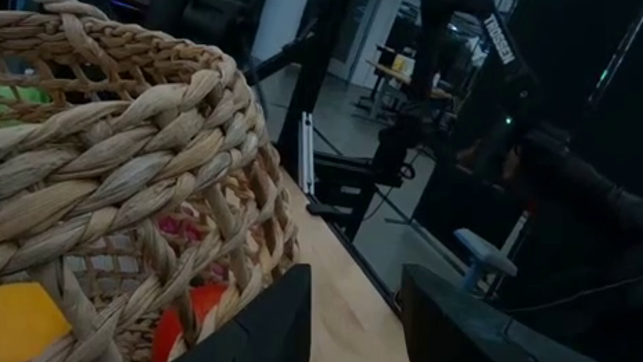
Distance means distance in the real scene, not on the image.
the spot at (273,291) to the spot at (18,250) dist = 0.054 m
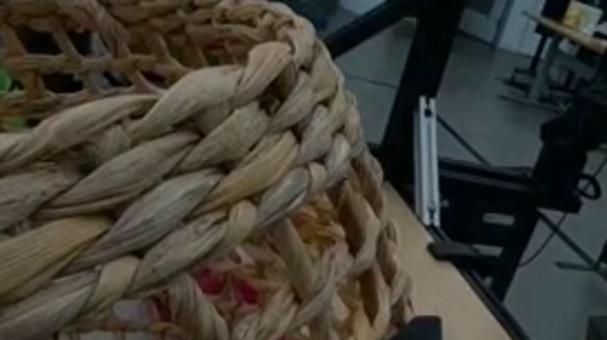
the spot at (510,183) to the spot at (352,256) dist = 0.735 m
